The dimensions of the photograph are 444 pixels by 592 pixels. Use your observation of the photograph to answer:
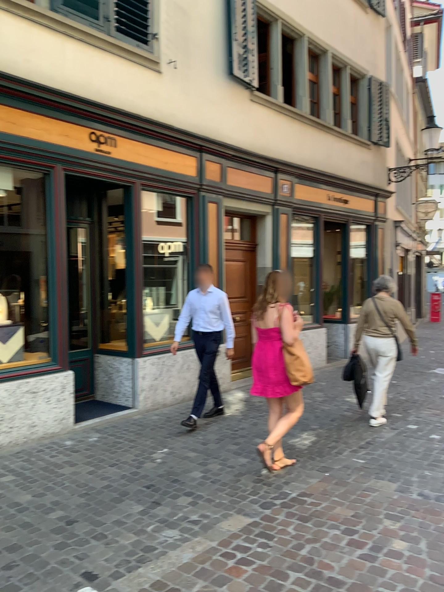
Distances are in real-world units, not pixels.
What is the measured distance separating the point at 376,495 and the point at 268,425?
41.2 inches

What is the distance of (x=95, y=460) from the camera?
4336 mm

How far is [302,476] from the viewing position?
400 centimetres

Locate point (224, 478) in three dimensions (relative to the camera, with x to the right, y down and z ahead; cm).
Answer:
(1, 148, 398)

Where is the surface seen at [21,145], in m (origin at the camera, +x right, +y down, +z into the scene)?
(-1.91, -1.40, 4.67)

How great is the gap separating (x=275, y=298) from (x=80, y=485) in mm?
2128

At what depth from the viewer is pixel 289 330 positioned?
4.04 m

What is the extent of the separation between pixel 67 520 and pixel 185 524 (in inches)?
31.1

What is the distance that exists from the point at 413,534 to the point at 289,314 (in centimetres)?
177

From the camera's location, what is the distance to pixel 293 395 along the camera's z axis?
13.6 ft

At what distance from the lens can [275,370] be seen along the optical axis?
13.2 feet

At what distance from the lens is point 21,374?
491 cm

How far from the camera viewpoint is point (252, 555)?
9.35 feet

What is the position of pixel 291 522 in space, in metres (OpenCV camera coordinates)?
(0.45, 1.49, 3.22)

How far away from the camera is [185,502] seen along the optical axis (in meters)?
3.57

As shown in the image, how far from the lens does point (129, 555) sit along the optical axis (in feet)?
9.46
